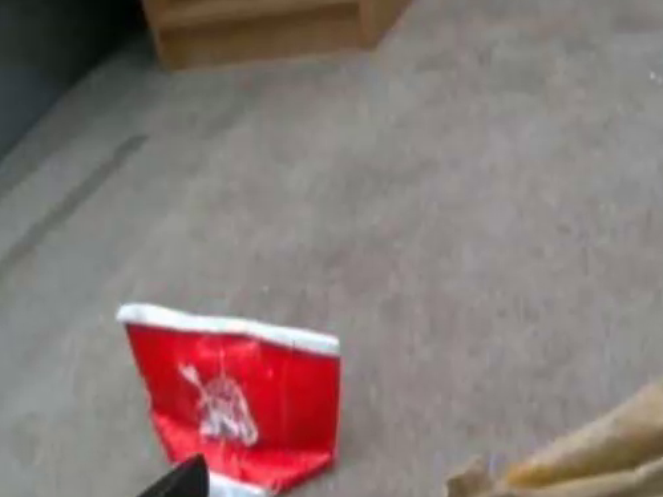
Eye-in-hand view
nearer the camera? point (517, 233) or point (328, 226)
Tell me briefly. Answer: Point (517, 233) is closest.
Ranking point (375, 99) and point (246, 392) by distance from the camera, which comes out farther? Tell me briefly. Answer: Looks like point (375, 99).
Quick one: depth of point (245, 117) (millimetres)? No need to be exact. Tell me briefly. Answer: It's roughly 928 millimeters from the lens.
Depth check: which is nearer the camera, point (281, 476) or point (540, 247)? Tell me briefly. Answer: Point (281, 476) is nearer.
